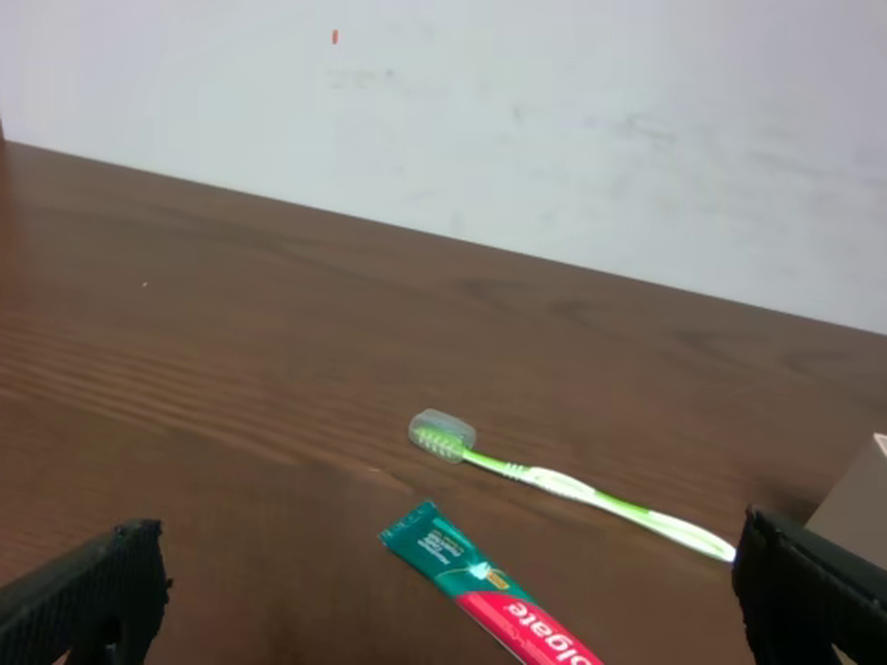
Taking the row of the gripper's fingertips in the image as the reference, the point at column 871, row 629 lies below it.
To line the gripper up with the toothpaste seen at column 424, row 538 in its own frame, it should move 6 mm to the left and 145 mm down.
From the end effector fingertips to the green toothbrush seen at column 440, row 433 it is 261 mm.
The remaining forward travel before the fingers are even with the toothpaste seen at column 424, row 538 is 146 mm.
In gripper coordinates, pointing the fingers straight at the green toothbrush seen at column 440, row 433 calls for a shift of 2 mm to the right and 137 mm down.
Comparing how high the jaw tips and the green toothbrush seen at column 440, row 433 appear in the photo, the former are lower.
